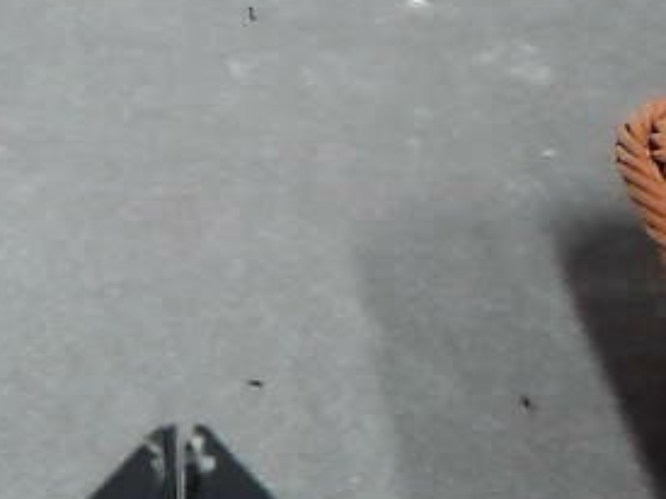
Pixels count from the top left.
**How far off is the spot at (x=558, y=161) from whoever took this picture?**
41.1 cm

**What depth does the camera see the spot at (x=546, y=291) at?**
34.9 cm

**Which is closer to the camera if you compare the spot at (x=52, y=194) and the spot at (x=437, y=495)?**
The spot at (x=437, y=495)

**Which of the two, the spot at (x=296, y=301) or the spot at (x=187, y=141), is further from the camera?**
The spot at (x=187, y=141)

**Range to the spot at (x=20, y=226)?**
35.7 cm

